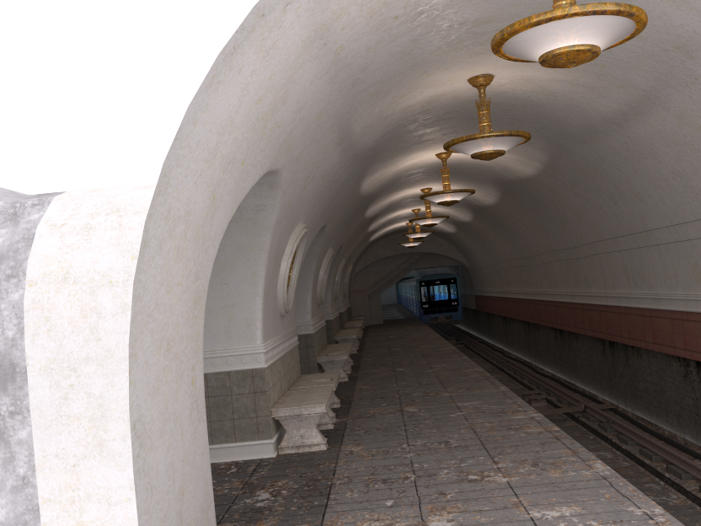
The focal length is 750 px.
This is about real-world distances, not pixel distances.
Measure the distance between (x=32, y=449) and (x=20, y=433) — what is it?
0.14 meters

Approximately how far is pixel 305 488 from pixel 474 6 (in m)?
4.40

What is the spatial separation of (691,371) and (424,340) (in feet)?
39.9

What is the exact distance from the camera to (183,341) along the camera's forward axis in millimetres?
4851

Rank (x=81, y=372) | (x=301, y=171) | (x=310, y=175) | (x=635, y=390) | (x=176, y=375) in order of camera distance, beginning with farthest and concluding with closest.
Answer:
1. (x=635, y=390)
2. (x=310, y=175)
3. (x=301, y=171)
4. (x=81, y=372)
5. (x=176, y=375)

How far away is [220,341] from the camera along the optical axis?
815 cm

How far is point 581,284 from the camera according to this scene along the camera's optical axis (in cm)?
1550

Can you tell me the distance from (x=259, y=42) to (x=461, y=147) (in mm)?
4593

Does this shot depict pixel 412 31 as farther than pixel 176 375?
Yes

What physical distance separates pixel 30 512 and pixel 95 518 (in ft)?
1.56

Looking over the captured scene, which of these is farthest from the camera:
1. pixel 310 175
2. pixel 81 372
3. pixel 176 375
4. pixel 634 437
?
pixel 634 437

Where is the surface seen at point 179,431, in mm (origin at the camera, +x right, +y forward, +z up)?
(-1064, 4673, -1050)

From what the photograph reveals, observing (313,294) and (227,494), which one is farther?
(313,294)

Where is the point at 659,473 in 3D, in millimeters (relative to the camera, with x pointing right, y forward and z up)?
(4074, 9659, -2773)

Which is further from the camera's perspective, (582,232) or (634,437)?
(582,232)

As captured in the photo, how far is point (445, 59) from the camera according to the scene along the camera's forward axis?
24.9ft

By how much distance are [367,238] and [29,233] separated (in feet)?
66.9

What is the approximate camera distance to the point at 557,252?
1678cm

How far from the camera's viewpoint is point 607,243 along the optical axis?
13.1 m

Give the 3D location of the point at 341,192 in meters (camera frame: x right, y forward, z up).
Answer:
(-0.14, 11.77, 1.10)

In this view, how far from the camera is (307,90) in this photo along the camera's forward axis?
5.81 m

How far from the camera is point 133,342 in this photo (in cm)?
387

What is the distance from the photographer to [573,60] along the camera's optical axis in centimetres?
486
